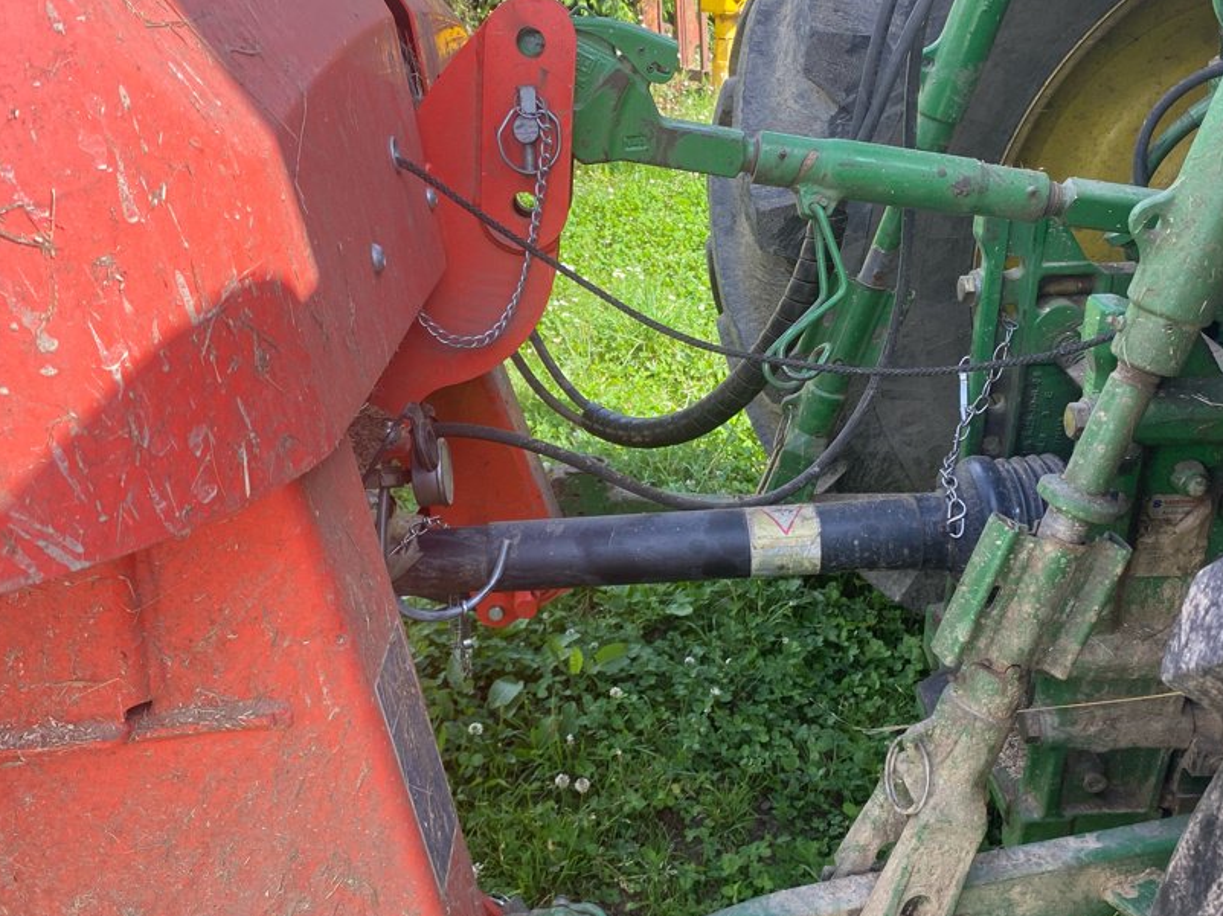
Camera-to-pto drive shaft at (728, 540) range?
5.9 feet
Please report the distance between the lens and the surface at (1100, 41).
6.9 feet
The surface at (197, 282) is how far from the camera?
3.8 feet
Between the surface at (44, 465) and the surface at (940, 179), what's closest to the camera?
The surface at (44, 465)
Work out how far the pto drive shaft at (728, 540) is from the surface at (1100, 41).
2.7 feet
